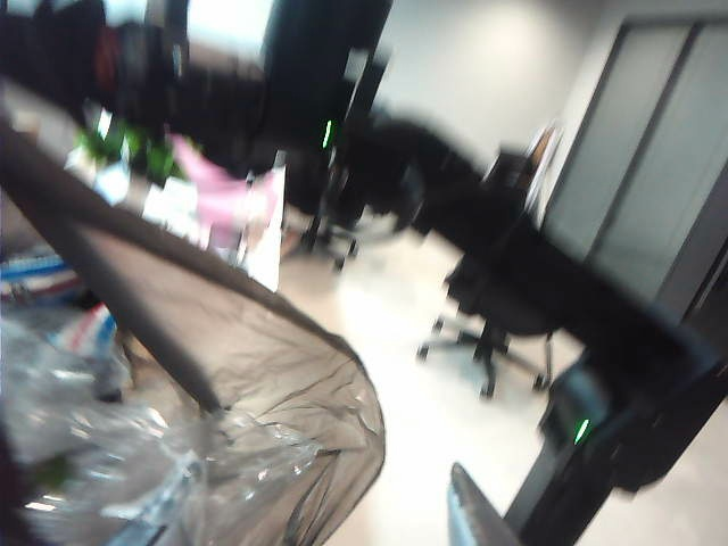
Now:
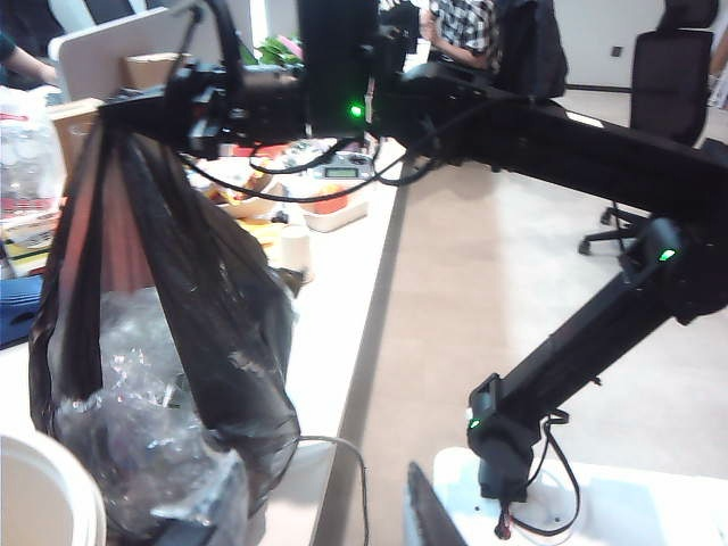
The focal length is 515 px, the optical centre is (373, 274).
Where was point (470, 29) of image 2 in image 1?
hidden
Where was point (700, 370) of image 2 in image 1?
hidden
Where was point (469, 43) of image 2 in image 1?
hidden
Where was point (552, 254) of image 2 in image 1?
[392, 359]
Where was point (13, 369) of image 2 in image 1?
out of view
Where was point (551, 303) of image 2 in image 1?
[394, 412]
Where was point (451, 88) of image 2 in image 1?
moved
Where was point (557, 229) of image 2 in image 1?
[395, 334]
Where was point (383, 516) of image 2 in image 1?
out of view
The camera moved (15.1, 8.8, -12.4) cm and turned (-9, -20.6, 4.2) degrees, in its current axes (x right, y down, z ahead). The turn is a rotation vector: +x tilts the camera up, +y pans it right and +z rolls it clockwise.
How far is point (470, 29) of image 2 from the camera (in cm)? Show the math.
Same point in image 1: hidden, so can't triangulate
Estimated depth ≈ 316.4 cm
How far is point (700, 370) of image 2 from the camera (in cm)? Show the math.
Same point in image 1: hidden, so can't triangulate
Estimated depth ≈ 192.6 cm
